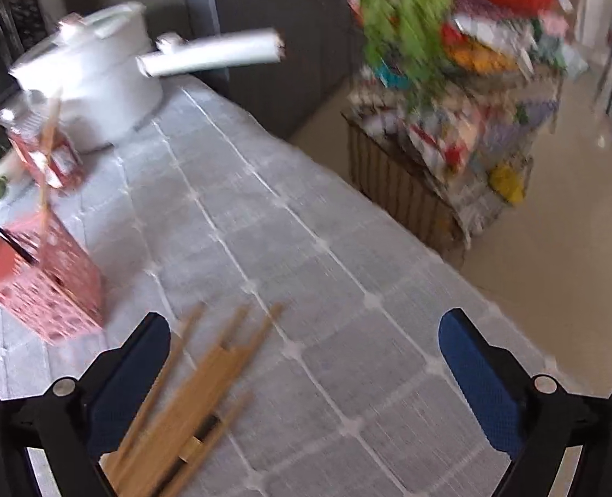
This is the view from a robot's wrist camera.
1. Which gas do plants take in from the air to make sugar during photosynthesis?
Carbon dioxide
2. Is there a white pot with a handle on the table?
Yes, a white pot with a handle is on the table.
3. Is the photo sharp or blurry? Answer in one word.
Blurry
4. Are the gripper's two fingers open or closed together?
The gripper's two fingers are open, with a wide gap between them.
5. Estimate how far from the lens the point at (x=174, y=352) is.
approx. 24.6 cm
